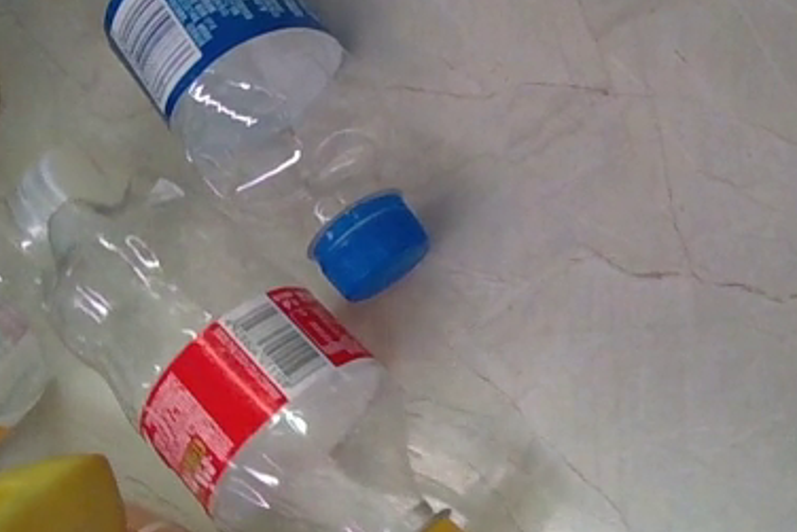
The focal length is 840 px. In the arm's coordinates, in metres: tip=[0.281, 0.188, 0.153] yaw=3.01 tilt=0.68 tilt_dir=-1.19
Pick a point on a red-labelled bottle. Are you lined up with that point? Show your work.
Red-labelled bottle: pixel (253, 403)
Spot straight below the gripper: (705, 371)
Gap right in the picture ~ -0.105 m
Gap up in the picture ~ -0.006 m
Picture right, in the arm's axes = (cos(yaw), sin(yaw)) = (cos(3.01), sin(3.01)) = (-0.991, 0.131)
Picture up, in the arm's axes = (-sin(yaw), cos(yaw)) = (-0.131, -0.991)
Move = gap right * picture right + gap up * picture up = -0.105 * (-0.991, 0.131) + (-0.006) * (-0.131, -0.991) = (0.105, -0.008) m
New position = tip + move = (0.281, 0.188) + (0.105, -0.008) = (0.386, 0.180) m
Distance to move = sqrt(0.105**2 + (-0.008)**2) = 0.105 m
Lined up (within 0.02 m)? 0.105 >= 0.02, so no
